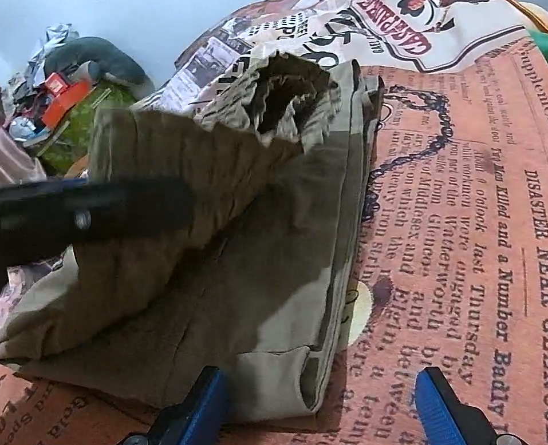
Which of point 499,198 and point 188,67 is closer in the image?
point 499,198

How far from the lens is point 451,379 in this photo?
106 mm

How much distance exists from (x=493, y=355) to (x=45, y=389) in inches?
8.10

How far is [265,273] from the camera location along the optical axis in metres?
0.15

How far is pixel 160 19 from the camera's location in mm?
1498

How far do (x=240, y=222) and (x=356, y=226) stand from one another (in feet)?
0.19

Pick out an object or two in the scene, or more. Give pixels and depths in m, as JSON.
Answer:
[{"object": "pants", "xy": [227, 263], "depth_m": 0.161}]

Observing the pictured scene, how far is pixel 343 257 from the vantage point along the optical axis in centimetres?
15.4

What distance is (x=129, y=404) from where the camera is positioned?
0.394 ft

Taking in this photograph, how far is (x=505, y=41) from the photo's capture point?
0.952 ft

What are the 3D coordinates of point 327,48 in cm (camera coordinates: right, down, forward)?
(6.1, -22.7, 41.3)

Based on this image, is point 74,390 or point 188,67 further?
point 188,67

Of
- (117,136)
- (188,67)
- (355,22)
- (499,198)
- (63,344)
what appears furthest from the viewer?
(188,67)

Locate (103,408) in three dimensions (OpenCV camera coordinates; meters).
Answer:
(-0.074, 0.072, 0.119)

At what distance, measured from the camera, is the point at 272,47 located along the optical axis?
462 millimetres

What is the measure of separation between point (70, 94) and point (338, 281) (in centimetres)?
179.8

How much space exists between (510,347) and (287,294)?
0.09 meters

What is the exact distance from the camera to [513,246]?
0.480ft
